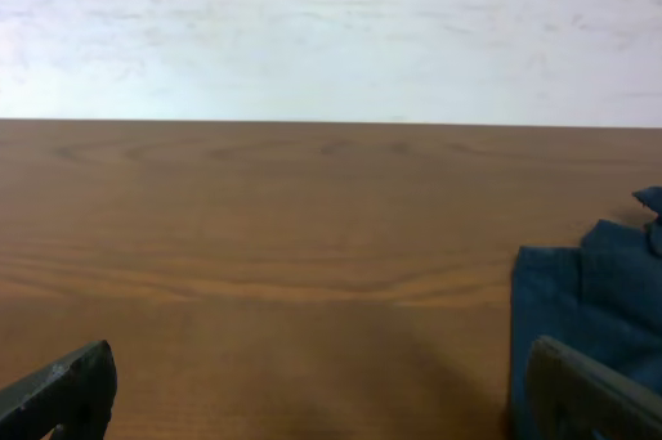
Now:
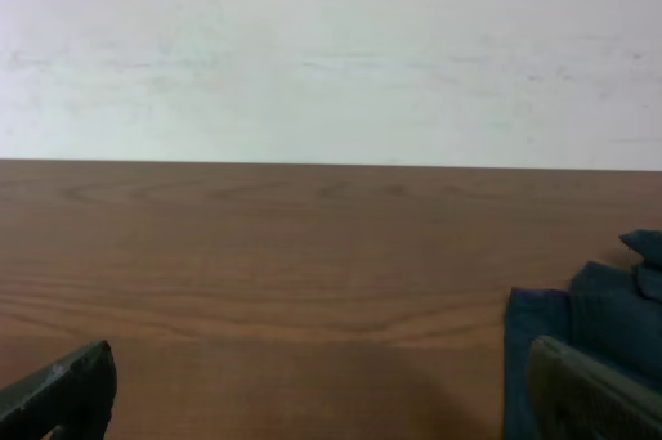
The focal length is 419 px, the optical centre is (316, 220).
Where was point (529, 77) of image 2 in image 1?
[543, 27]
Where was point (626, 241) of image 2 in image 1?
[640, 197]
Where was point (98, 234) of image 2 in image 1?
[92, 195]
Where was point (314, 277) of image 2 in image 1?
[315, 236]
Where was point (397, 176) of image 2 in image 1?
[401, 134]
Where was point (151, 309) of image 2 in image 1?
[147, 269]
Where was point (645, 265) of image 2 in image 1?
[659, 223]
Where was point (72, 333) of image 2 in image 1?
[67, 294]
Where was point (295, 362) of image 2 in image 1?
[296, 321]
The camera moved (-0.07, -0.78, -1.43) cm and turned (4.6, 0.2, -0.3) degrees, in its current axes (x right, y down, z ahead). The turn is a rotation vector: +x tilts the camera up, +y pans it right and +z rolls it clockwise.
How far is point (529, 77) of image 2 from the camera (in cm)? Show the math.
Match in image 1: (543, 27)
Lens distortion: small
Corrected for the turn = (543, 27) rotated by (-4.6, -0.2, 0.3) degrees = (535, 68)
Disparity in y = 68 − 77 = -9 px, too small to triangulate
Depth ≈ 54.4 cm
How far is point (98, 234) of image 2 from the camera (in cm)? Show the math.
Match in image 1: (92, 195)
Lens distortion: small
Corrected for the turn = (92, 195) rotated by (-4.6, -0.2, 0.3) degrees = (91, 227)
Disparity in x = 91 − 98 = -7 px, too small to triangulate
Depth ≈ 44.3 cm
